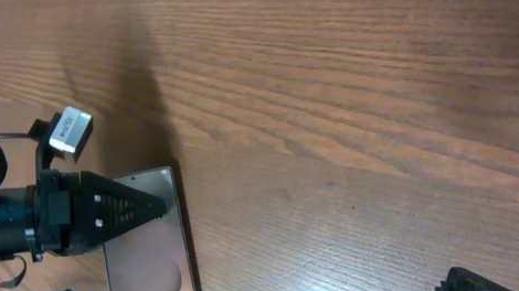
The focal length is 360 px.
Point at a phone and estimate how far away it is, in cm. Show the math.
Position in the image: (147, 256)
Opposite edges: (106, 265), (188, 253)
Apparent span = sqrt((188 - 106)**2 + (265 - 253)**2) = 83 px
Physical span ~ 8.5 cm
Depth = focal length * physical span / apparent span = 360 * 8.5 / 83 = 36.9 cm
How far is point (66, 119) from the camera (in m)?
0.322
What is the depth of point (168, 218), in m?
0.349
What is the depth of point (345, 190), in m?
0.280
